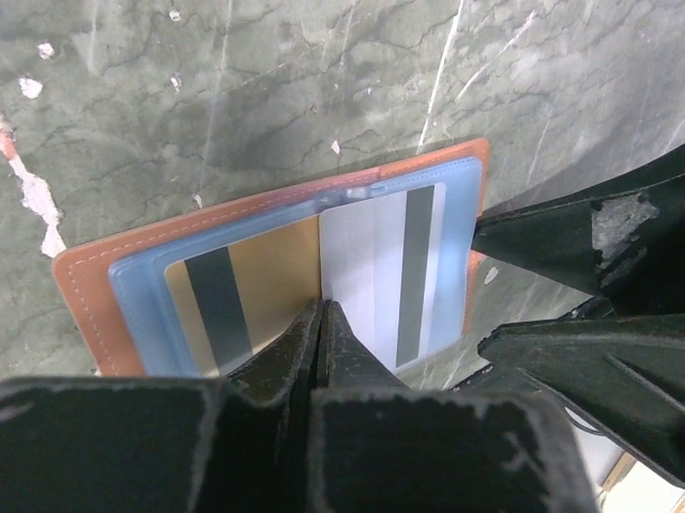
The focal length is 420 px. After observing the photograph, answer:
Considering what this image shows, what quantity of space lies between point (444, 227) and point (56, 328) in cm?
13.8

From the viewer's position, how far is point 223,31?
0.11 m

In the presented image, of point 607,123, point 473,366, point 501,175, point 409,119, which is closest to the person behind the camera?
point 409,119

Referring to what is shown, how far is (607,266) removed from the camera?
186mm

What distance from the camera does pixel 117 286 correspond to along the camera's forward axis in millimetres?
112

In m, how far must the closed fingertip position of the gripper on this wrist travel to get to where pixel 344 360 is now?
0.06

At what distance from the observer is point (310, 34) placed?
118mm

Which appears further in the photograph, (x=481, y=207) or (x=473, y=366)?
(x=473, y=366)

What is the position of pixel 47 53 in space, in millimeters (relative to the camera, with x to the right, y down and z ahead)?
(-64, -44, 90)

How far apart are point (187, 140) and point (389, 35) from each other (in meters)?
0.07

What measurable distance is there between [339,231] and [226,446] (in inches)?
4.34

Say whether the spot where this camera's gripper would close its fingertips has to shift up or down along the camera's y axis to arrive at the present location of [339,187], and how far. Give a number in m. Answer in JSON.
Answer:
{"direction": "up", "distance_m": 0.043}

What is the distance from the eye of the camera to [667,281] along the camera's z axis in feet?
0.58

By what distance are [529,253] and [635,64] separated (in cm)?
11.9

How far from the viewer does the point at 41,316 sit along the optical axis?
0.11 metres

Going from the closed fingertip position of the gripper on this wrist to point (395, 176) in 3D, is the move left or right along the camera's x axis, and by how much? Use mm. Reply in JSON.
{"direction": "right", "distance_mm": 18}

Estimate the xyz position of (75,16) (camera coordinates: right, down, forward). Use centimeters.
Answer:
(-5.7, -5.2, 9.0)

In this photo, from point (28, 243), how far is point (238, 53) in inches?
2.82

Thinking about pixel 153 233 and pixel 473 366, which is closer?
pixel 153 233

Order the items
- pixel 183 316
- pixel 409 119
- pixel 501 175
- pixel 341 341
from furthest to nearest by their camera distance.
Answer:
pixel 501 175 → pixel 409 119 → pixel 183 316 → pixel 341 341

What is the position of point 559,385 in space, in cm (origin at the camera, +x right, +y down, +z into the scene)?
(7.1, 4.1, 13.6)

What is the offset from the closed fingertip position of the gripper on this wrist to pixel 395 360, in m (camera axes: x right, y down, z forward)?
(0.024, 0.028, 0.043)

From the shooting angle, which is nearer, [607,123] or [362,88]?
[362,88]

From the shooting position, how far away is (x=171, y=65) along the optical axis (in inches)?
4.06

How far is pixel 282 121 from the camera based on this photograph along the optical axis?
125 millimetres

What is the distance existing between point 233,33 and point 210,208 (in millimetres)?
48

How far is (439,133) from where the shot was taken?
0.16 m
